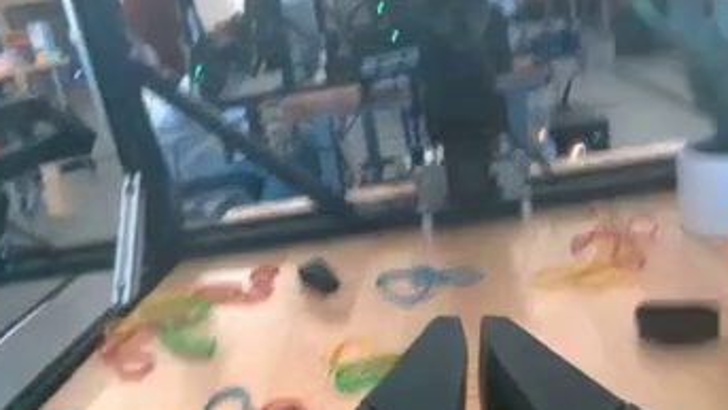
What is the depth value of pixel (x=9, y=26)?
About 346.0 centimeters.
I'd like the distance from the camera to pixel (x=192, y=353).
57.5 centimeters.
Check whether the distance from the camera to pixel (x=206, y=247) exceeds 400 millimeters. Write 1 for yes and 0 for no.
1
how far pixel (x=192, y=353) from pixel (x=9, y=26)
Approximately 341.9 centimeters.
